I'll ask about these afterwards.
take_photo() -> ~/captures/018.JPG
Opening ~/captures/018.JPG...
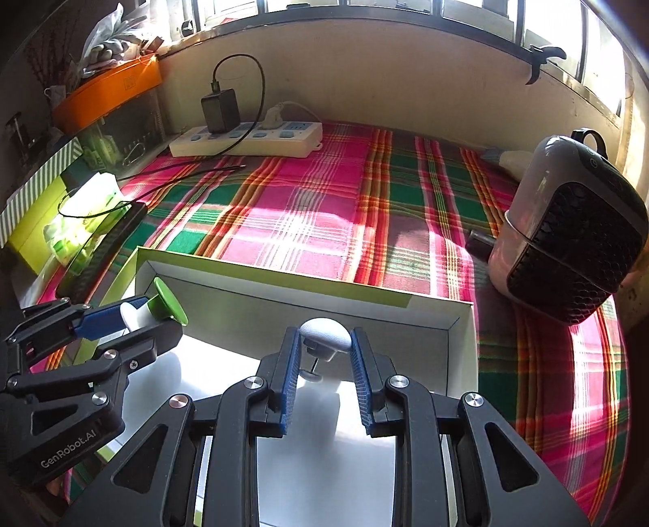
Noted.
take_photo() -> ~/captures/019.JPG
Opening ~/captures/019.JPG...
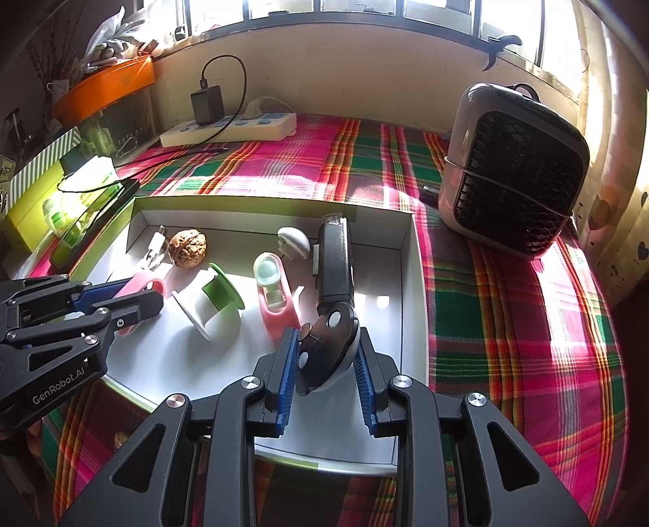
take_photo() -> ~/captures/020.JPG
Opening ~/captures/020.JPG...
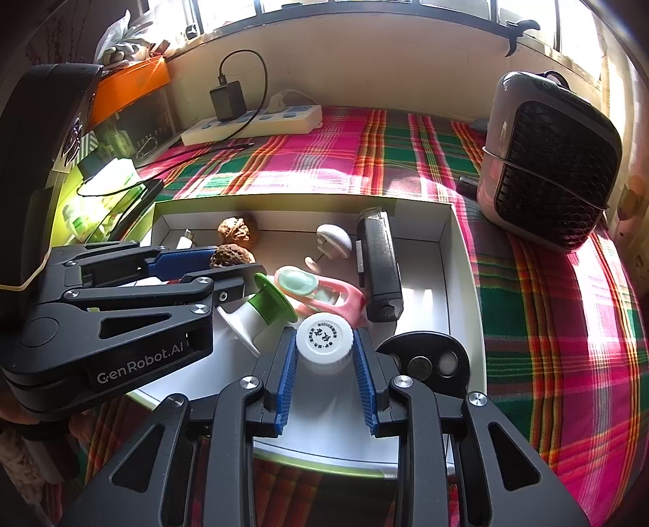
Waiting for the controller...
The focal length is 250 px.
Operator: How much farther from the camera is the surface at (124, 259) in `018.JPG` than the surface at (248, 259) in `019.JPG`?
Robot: 2.9 centimeters
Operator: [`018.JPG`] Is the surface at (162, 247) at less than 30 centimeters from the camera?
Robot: yes
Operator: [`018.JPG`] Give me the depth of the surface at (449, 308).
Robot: approx. 13.2 centimeters
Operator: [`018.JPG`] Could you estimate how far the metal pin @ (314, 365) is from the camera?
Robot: approx. 13.0 centimeters
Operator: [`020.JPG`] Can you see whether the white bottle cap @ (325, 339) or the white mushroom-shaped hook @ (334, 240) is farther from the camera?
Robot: the white mushroom-shaped hook
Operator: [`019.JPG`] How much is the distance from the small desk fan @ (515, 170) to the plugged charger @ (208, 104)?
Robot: approx. 42.6 centimeters
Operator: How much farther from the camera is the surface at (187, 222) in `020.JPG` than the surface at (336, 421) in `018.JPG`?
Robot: 7.7 centimeters
